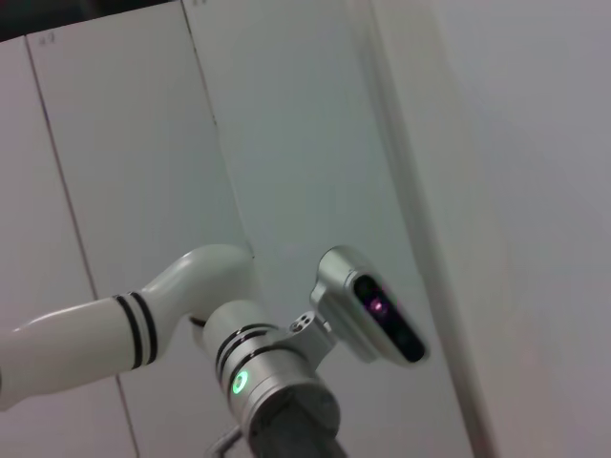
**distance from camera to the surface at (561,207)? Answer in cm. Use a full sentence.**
The z-distance from the camera to the surface at (561,207) is 56.2 centimetres.

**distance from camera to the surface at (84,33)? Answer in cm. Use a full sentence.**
The z-distance from the camera to the surface at (84,33) is 112.7 centimetres.

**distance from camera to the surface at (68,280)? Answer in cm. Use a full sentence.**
The z-distance from the camera to the surface at (68,280) is 112.6 centimetres.

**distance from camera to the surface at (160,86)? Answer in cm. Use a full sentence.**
The z-distance from the camera to the surface at (160,86) is 112.4 centimetres.

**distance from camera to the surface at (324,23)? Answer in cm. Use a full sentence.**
The z-distance from the camera to the surface at (324,23) is 107.2 centimetres.

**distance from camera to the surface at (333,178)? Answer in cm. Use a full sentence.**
The z-distance from the camera to the surface at (333,178) is 107.5 centimetres.

